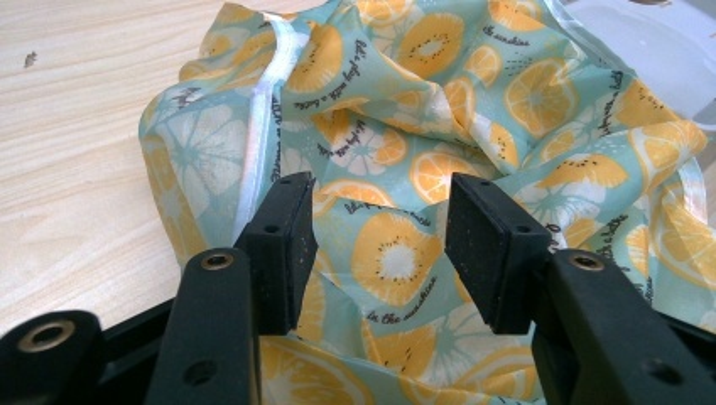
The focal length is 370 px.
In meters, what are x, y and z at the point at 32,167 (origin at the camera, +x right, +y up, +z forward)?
(-0.174, 0.019, 0.196)

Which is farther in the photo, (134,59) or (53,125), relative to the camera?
(134,59)

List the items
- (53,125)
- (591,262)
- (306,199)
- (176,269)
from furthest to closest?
(53,125)
(176,269)
(306,199)
(591,262)

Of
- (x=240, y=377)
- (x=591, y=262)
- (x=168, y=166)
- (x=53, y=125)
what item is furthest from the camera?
(x=53, y=125)

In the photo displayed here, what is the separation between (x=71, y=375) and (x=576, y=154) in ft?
0.501

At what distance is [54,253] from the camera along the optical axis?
174mm

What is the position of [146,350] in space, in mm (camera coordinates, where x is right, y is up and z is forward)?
(-37, -26, 64)

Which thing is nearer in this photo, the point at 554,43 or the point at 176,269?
the point at 176,269

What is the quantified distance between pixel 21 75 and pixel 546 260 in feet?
1.000

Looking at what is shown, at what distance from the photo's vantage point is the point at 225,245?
9.8cm

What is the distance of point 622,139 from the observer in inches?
5.32

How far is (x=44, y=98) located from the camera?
22.1 centimetres

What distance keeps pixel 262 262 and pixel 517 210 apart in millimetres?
59

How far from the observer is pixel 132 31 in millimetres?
265

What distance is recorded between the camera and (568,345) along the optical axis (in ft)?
0.220

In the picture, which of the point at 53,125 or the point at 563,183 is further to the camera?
the point at 53,125

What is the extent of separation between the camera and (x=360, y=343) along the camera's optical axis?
123 millimetres

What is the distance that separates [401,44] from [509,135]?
87 mm

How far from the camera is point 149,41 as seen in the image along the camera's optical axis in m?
0.263

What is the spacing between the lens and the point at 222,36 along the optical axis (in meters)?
0.180

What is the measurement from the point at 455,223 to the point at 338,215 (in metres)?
0.071

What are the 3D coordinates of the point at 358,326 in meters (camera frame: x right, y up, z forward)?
(0.000, -0.042, 0.127)

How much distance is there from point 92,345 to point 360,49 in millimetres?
172
